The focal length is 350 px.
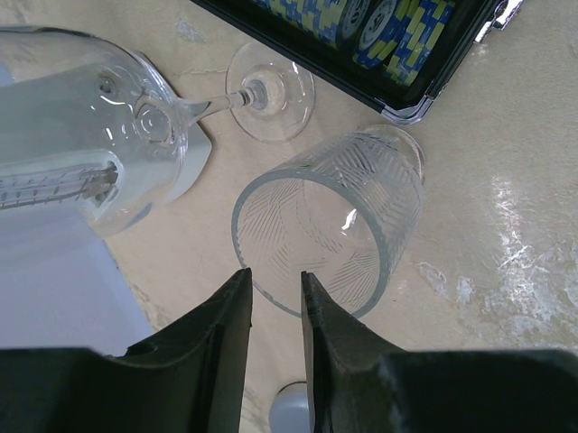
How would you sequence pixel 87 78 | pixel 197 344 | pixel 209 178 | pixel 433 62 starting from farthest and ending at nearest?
pixel 209 178 > pixel 433 62 > pixel 87 78 > pixel 197 344

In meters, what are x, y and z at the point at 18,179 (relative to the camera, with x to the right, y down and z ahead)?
(-0.073, -0.011, 0.092)

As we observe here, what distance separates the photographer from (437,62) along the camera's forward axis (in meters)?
0.15

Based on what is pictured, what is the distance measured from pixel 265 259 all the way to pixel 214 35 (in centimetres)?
17.4

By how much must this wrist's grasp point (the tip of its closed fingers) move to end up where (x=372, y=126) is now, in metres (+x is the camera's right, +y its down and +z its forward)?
(0.056, -0.082, 0.069)

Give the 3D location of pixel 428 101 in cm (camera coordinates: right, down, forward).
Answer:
(6.3, -5.5, 16.4)

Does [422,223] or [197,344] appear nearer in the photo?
[197,344]

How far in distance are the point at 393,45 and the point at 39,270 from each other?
1.469ft

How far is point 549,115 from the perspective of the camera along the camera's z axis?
0.569ft

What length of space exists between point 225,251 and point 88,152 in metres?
0.23

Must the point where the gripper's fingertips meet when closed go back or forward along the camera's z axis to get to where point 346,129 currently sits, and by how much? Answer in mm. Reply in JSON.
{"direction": "forward", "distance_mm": 78}

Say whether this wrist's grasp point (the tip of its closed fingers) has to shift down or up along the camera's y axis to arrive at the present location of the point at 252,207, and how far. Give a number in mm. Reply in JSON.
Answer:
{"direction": "up", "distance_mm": 29}

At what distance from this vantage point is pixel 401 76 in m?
0.16

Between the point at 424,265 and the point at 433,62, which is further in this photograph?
the point at 424,265

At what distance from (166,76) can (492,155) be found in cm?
24.0

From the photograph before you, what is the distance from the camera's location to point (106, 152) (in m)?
0.11

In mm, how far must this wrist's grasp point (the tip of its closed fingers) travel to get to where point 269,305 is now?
193

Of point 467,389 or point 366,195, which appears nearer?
point 467,389

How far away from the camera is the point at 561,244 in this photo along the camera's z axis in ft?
0.64

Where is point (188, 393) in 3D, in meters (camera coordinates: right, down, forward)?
(-0.017, 0.028, 0.055)

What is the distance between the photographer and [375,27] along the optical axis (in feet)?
0.52

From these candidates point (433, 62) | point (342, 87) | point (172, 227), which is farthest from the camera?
point (172, 227)

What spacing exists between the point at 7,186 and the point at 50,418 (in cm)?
8.6

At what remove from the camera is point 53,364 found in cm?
3.2

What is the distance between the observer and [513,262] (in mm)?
211

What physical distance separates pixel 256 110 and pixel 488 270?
18.7cm

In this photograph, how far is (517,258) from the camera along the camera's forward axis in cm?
20.9
